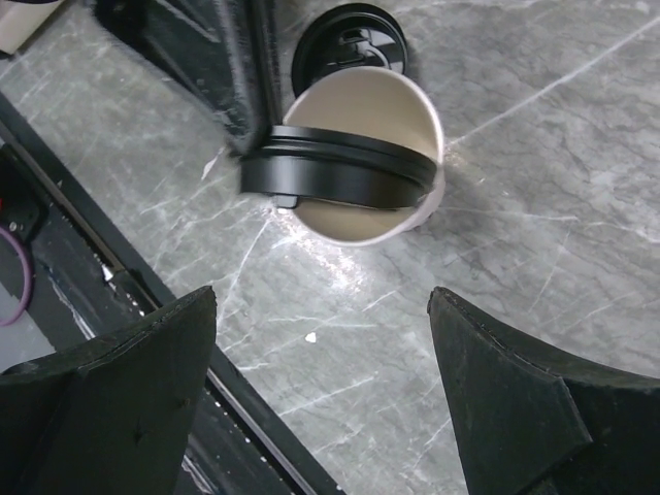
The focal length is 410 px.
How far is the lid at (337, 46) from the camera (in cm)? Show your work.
Real size ~ 8.4 cm
Edge pixels: (294, 56), (402, 32)
Apparent size = sqrt((402 - 294)**2 + (56 - 32)**2) = 111 px
Depth = focal length * real size / apparent size = 410 * 8.4 / 111 = 31.0 cm
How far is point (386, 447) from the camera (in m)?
0.30
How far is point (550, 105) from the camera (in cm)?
26.6
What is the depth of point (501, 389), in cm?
8.4
